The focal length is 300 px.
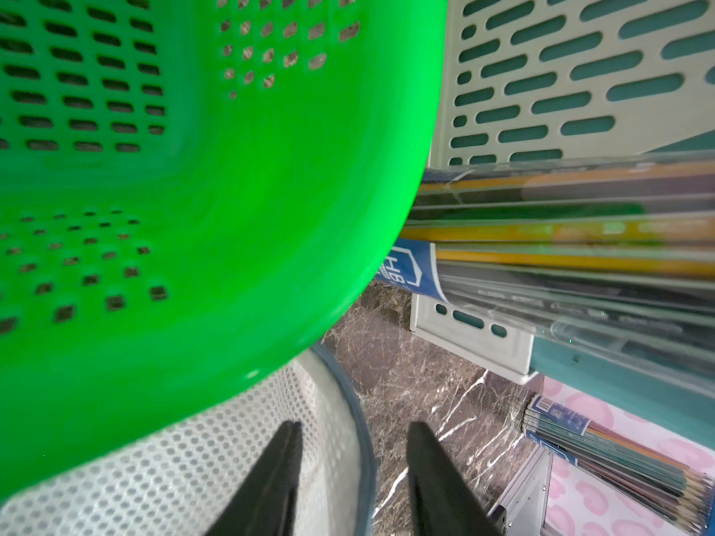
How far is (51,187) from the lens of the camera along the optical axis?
9.8cm

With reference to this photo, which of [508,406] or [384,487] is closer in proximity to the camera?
[384,487]

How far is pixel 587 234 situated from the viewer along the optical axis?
0.093 meters

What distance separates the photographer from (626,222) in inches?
3.41

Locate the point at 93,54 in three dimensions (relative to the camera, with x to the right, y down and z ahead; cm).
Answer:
(-8.9, -6.7, 9.9)

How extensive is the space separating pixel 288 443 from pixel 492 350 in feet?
0.529

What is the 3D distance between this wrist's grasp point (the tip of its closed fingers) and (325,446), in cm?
4.9

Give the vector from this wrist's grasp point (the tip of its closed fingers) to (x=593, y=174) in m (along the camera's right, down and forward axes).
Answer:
(0.080, -0.080, 0.006)

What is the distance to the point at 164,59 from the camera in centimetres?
11.2

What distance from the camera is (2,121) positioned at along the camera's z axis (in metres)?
0.089

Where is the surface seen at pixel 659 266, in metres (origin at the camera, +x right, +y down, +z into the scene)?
(0.080, 0.000, 0.080)

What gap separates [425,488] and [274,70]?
12.4 centimetres

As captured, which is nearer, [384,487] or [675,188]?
[675,188]

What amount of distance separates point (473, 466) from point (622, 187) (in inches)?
15.17

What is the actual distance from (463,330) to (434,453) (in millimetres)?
143

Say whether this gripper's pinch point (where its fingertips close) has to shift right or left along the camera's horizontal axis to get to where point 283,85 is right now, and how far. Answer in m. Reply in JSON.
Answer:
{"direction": "left", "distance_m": 0.023}

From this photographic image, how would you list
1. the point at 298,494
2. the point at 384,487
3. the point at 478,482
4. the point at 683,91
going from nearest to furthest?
the point at 298,494 → the point at 683,91 → the point at 384,487 → the point at 478,482

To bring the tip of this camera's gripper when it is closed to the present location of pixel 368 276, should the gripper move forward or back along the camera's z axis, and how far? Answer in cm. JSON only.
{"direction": "back", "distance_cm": 2.1}

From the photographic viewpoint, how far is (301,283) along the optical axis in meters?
0.068

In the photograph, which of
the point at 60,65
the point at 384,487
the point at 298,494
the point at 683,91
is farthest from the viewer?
the point at 384,487

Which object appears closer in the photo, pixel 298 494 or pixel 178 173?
pixel 298 494

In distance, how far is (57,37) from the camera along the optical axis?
93 millimetres

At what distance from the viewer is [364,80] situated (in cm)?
7.4

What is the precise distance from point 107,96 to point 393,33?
102 millimetres

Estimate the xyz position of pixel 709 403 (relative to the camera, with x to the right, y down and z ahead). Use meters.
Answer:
(0.144, 0.052, 0.124)

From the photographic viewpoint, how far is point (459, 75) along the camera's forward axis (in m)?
0.192

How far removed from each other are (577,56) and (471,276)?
0.118m
